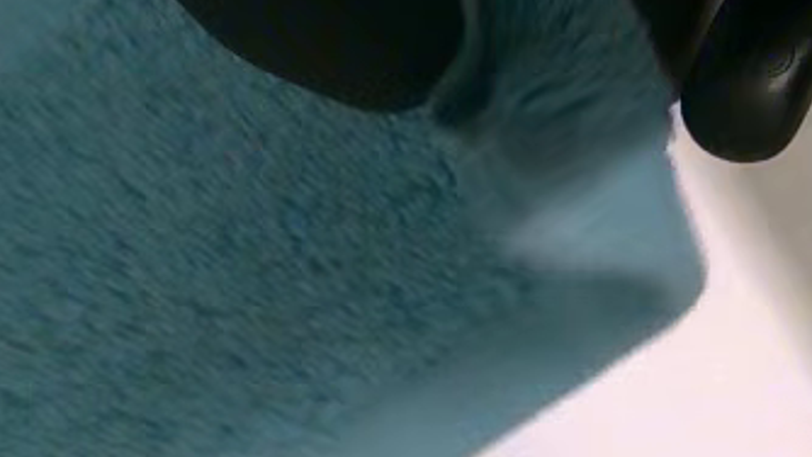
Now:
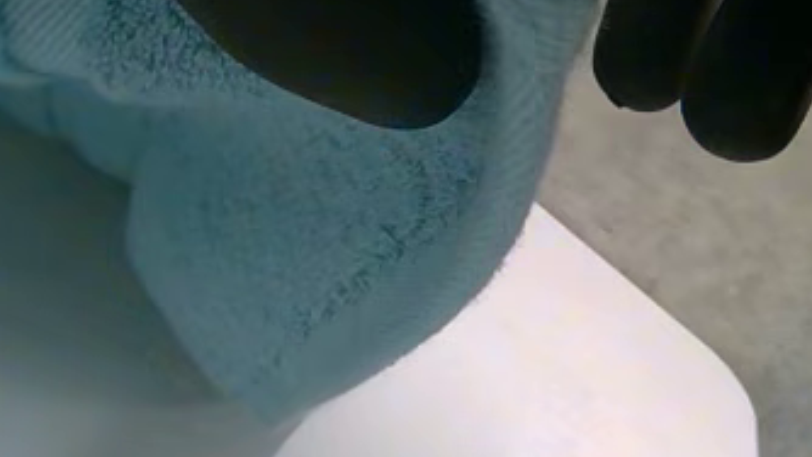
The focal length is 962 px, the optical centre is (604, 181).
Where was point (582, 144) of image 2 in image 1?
out of view
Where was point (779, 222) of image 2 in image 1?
out of view
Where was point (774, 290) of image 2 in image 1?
out of view
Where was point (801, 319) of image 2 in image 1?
out of view
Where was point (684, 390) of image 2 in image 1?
out of view
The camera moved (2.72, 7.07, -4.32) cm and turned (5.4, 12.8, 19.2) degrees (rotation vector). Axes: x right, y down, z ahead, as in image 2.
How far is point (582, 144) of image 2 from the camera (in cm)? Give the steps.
In image 1: out of view, so can't triangulate
Estimated depth ≈ 66.1 cm
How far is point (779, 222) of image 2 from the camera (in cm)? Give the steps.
In image 1: out of view, so can't triangulate
Estimated depth ≈ 66.1 cm
